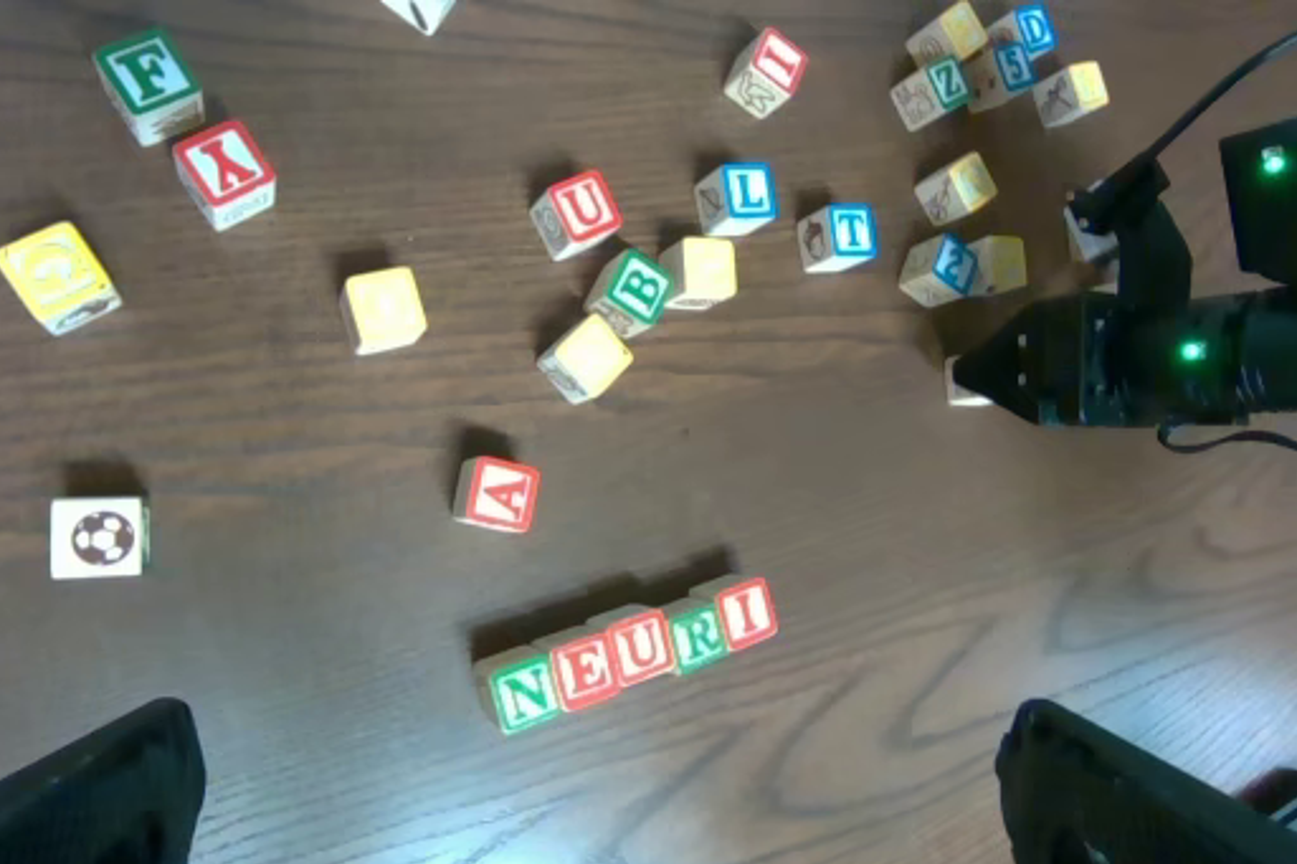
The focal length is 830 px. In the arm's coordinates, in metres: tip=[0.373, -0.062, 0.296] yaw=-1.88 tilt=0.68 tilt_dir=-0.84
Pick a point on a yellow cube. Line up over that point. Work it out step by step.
Yellow cube: pixel (381, 307)
Spot straight below the gripper: (333, 602)
Error right in the picture ≈ 0.011 m
Error up in the picture ≈ 0.130 m
Picture right, in the arm's axes = (cos(yaw), sin(yaw)) = (cos(-1.88), sin(-1.88)) = (-0.304, -0.953)
Picture up, in the arm's axes = (-sin(yaw), cos(yaw)) = (0.953, -0.304)
Move = error right × picture right + error up × picture up = 0.011 × (-0.304, -0.953) + 0.130 × (0.953, -0.304) = (0.121, -0.050) m
Goal = tip + move = (0.373, -0.062) + (0.121, -0.050) = (0.494, -0.112) m
Length of the move = √(0.121² + (-0.050)²) = 0.131 m
Lined up before moving (within 0.02 m)? 0.131 ≥ 0.02, so no
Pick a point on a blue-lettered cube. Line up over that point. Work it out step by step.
Blue-lettered cube: pixel (735, 201)
Spot straight below the gripper: (333, 602)
Error right in the picture ≈ 0.190 m
Error up in the picture ≈ 0.210 m
Picture right, in the arm's axes = (cos(yaw), sin(yaw)) = (cos(-1.88), sin(-1.88)) = (-0.304, -0.953)
Picture up, in the arm's axes = (-sin(yaw), cos(yaw)) = (0.953, -0.304)
Move = error right × picture right + error up × picture up = 0.190 × (-0.304, -0.953) + 0.210 × (0.953, -0.304) = (0.142, -0.245) m
Goal = tip + move = (0.373, -0.062) + (0.142, -0.245) = (0.515, -0.307) m
Length of the move = √(0.142² + (-0.245)²) = 0.283 m
Lined up before moving (within 0.02 m)? 0.283 ≥ 0.02, so no
